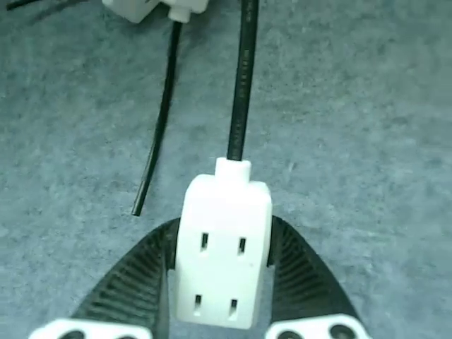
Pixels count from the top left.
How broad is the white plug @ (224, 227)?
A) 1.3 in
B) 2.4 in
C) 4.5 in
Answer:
A) 1.3 in
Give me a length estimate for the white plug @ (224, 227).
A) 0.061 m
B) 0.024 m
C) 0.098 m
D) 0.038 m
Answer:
A) 0.061 m
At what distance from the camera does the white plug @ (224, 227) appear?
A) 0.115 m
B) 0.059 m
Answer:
A) 0.115 m
